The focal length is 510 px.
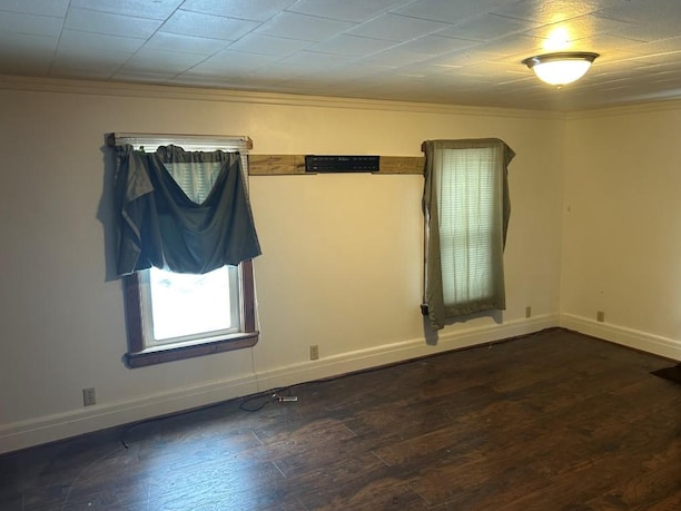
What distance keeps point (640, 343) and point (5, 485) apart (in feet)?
17.0

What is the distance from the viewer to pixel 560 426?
346 cm

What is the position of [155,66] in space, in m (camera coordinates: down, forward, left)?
(-1.05, 2.82, 1.02)

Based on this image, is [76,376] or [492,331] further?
[492,331]

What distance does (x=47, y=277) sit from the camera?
3.23 meters

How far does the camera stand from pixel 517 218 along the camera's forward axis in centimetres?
524

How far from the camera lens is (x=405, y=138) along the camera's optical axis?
446 centimetres

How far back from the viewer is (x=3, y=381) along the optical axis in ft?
10.4

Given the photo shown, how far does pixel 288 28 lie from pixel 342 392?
2.81m

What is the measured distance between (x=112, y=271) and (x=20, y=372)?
32.4 inches

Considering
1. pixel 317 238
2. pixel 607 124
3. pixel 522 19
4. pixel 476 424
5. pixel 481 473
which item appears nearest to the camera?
pixel 522 19

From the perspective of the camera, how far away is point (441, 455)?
312 cm

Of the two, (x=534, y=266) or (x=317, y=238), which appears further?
(x=534, y=266)

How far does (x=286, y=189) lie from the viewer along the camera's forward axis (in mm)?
3972

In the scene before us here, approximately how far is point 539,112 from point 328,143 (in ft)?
8.00

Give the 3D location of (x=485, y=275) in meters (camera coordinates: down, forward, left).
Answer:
(0.19, 4.96, -1.40)

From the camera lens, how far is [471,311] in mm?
4912

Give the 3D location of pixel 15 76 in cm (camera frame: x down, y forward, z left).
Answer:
(-105, 299, 191)

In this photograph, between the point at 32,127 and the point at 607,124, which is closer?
the point at 32,127

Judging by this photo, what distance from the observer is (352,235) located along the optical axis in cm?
430

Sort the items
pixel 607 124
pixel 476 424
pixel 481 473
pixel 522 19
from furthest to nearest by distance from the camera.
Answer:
pixel 607 124 > pixel 476 424 > pixel 481 473 > pixel 522 19

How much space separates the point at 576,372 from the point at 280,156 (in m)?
3.09

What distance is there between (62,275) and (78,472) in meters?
1.20
